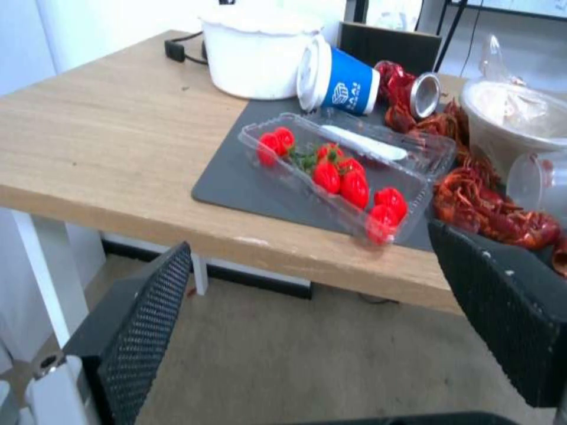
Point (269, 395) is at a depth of 90.4 cm.
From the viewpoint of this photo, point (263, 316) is 109.7 cm away.
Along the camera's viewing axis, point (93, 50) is 85.7 cm out.
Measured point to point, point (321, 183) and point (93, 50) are 91.6 cm apart.
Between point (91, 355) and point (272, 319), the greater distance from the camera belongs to point (272, 319).
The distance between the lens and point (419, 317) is 117.1 cm.
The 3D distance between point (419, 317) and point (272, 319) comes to 60.0 cm.
